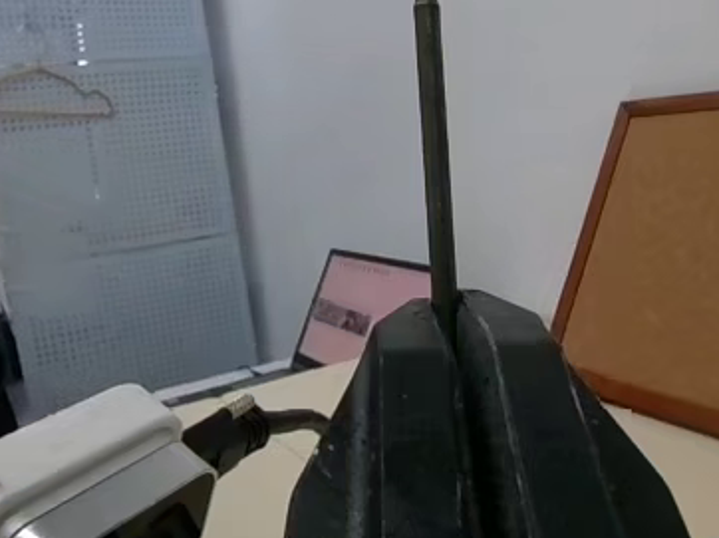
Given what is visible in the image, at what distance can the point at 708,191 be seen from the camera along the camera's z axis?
2.154ft

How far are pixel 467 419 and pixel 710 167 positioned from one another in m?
0.659

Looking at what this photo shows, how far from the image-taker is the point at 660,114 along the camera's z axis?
725 millimetres

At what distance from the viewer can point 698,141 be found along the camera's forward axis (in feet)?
2.229

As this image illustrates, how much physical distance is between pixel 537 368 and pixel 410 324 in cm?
1.7

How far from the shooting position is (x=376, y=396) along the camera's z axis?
73 mm

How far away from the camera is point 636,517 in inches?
2.46

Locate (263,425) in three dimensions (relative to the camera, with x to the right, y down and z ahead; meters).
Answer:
(-0.022, 0.035, 0.177)

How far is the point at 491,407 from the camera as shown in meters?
0.072

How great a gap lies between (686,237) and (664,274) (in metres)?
0.037

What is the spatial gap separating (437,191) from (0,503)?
0.289 ft

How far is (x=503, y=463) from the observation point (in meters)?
0.067

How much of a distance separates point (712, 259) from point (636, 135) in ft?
0.534

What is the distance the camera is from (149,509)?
140mm

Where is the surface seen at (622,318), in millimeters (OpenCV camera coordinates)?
(239, 45, 708)

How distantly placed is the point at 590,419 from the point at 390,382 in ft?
0.060

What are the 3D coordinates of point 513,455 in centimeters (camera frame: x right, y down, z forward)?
(1.3, 1.6, 6.6)

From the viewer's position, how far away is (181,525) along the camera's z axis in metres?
0.154
